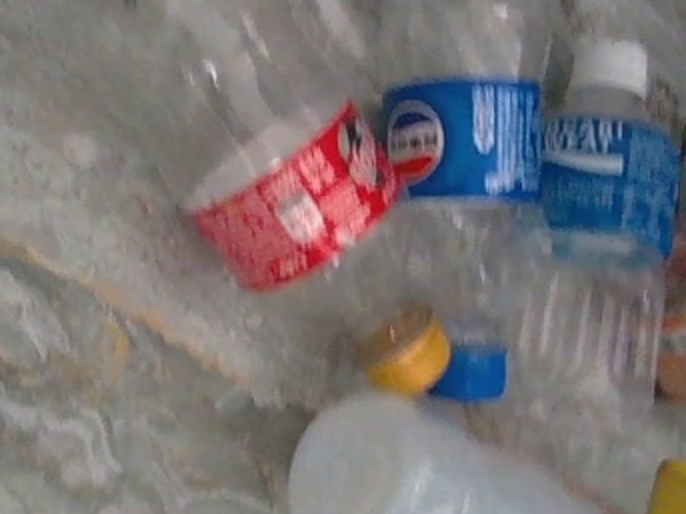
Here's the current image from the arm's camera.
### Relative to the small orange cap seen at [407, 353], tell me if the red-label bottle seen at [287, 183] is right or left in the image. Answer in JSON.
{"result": "left"}

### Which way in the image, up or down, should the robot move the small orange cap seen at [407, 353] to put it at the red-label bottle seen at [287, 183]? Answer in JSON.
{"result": "up"}

